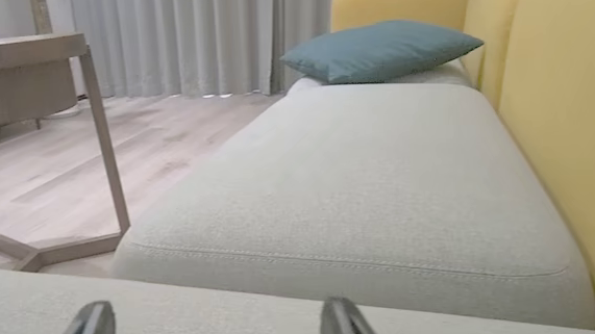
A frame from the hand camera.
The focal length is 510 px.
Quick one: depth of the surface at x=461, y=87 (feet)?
I'd estimate 5.0 ft.
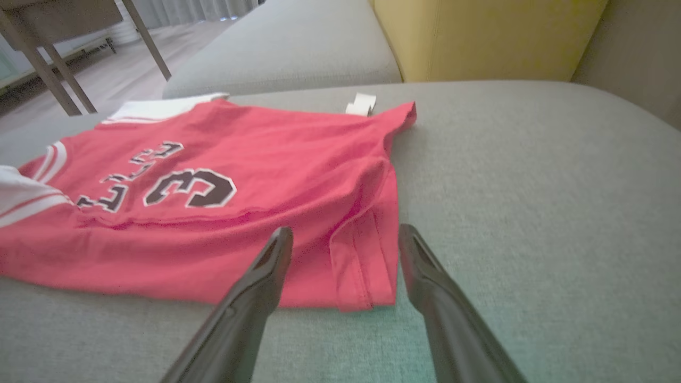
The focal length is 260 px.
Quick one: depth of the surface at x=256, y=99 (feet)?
I'd estimate 1.2 ft.
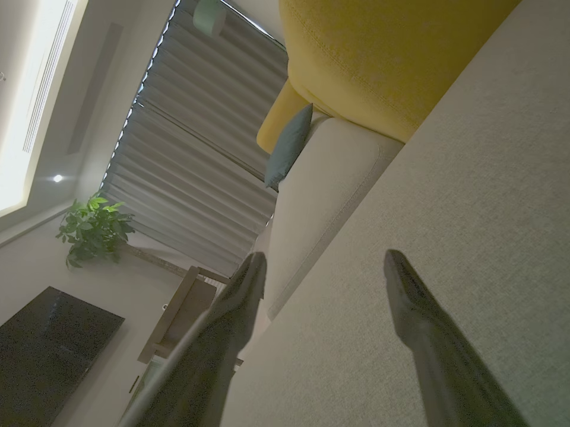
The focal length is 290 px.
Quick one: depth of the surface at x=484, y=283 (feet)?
I'd estimate 0.6 ft.
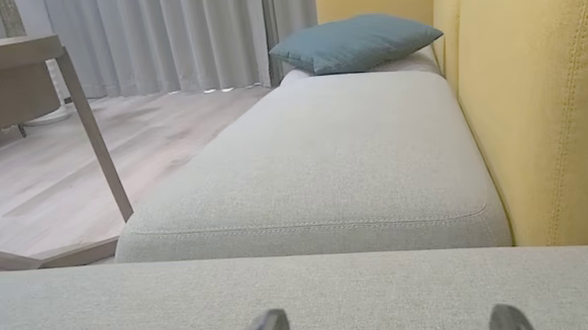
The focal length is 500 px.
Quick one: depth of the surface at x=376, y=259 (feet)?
I'd estimate 1.5 ft.
